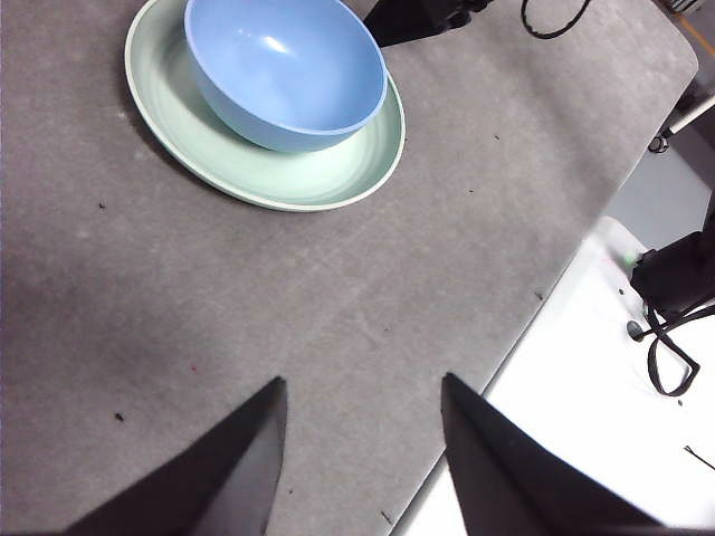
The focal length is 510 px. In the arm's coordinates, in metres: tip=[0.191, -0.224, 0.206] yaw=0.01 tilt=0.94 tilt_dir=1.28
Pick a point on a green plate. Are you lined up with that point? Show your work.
Green plate: at (333, 178)
Where the gripper would land if it went straight down: (240, 485)
Offset right in the image ≈ 0.040 m
Offset up in the image ≈ 0.210 m
Image right, in the arm's axes = (cos(yaw), sin(yaw)) = (cos(0.01), sin(0.01)) = (1.000, 0.010)
Image up, in the arm's axes = (-sin(yaw), cos(yaw)) = (-0.010, 1.000)
Move = offset right × image right + offset up × image up = 0.040 × (1.000, 0.010) + 0.210 × (-0.010, 1.000) = (0.038, 0.210) m
Goal = tip + move = (0.191, -0.224) + (0.038, 0.210) = (0.229, -0.014) m
Length of the move = √(0.038² + 0.210²) = 0.213 m
Lined up (within 0.02 m)? 0.213 ≥ 0.02, so no
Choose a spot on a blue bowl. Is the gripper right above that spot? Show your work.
Blue bowl: at (292, 73)
Where the gripper would land if it went straight down: (240, 485)
Offset right in the image ≈ 0.000 m
Offset up in the image ≈ 0.295 m
Image right, in the arm's axes = (cos(yaw), sin(yaw)) = (cos(0.01), sin(0.01)) = (1.000, 0.010)
Image up, in the arm's axes = (-sin(yaw), cos(yaw)) = (-0.010, 1.000)
Move = offset right × image right + offset up × image up = 0.000 × (1.000, 0.010) + 0.295 × (-0.010, 1.000) = (-0.003, 0.295) m
Goal = tip + move = (0.191, -0.224) + (-0.003, 0.295) = (0.188, 0.071) m
Length of the move = √((-0.003)² + 0.295²) = 0.295 m
Lined up (within 0.02 m)? 0.295 ≥ 0.02, so no
